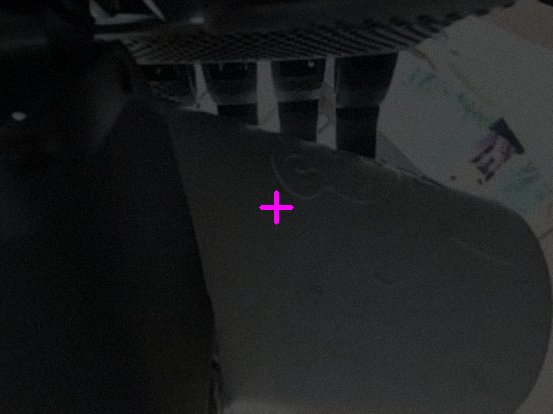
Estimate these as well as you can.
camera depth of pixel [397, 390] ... 9.1 cm
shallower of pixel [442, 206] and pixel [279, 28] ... pixel [279, 28]
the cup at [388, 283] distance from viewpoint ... 8.9 cm
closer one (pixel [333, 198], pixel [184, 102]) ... pixel [333, 198]
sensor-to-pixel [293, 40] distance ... 7.7 cm
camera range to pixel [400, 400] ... 9.3 cm
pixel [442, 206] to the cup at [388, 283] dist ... 2.3 cm
